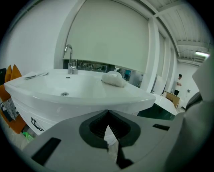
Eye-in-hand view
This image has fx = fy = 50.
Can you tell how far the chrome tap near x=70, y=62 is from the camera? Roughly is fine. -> 39 centimetres.
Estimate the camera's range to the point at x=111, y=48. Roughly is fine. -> 65 centimetres.
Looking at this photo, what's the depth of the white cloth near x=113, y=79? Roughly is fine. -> 32 centimetres.
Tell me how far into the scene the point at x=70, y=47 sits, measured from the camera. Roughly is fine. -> 30 centimetres.
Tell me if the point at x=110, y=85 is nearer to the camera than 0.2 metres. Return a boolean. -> False
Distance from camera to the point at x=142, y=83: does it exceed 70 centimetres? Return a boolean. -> True
